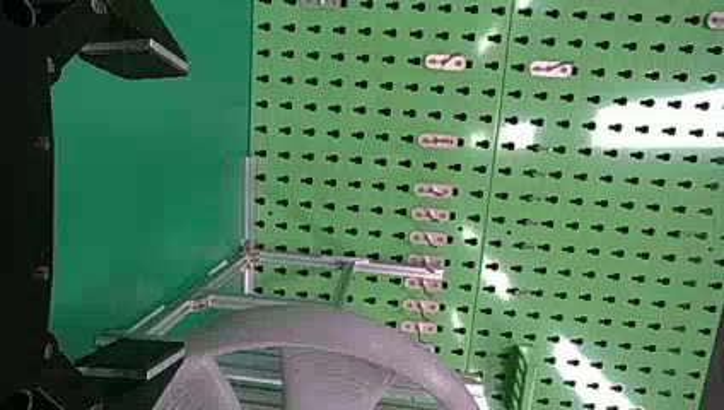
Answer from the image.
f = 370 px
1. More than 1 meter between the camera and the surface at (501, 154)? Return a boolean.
False
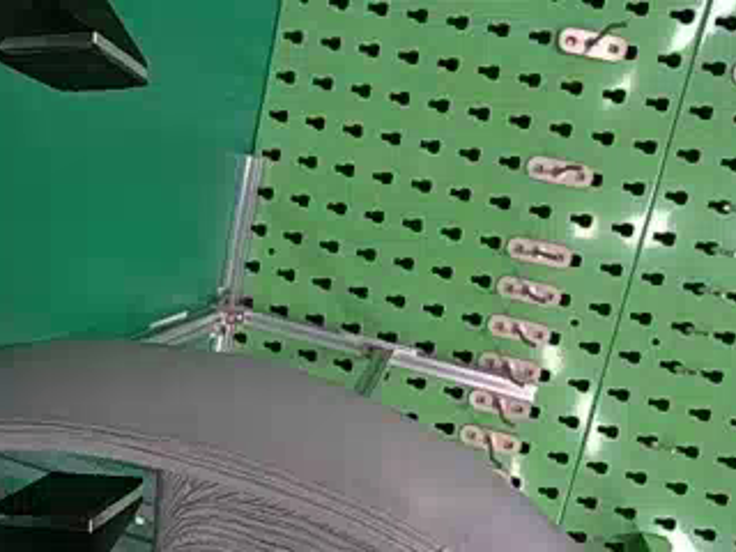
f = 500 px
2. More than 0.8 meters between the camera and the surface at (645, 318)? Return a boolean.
False
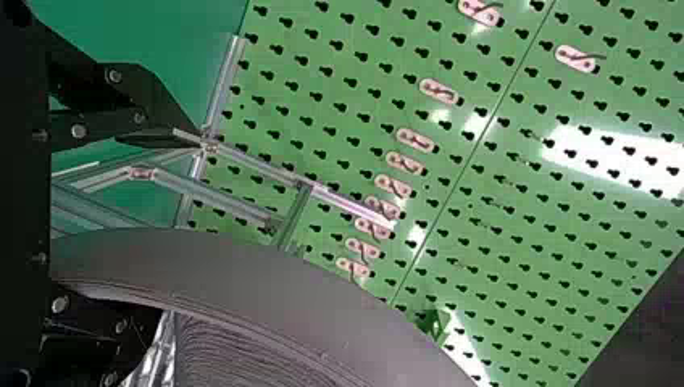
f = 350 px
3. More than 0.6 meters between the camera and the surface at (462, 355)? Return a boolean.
True
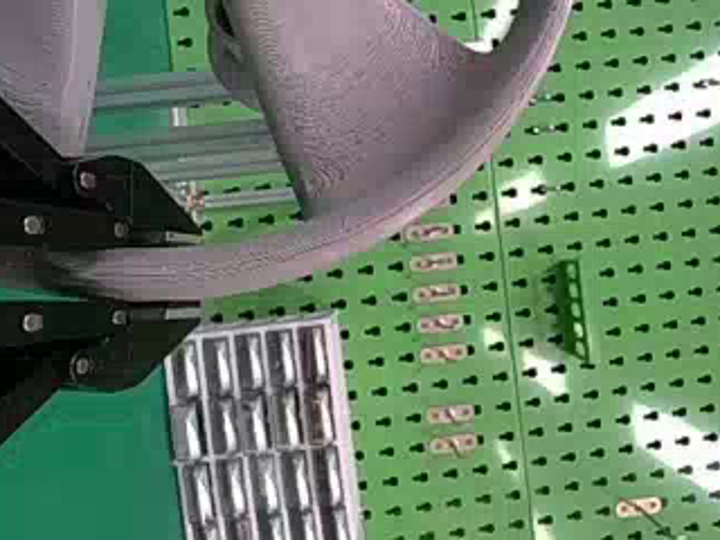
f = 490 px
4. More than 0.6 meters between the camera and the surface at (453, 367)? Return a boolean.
True
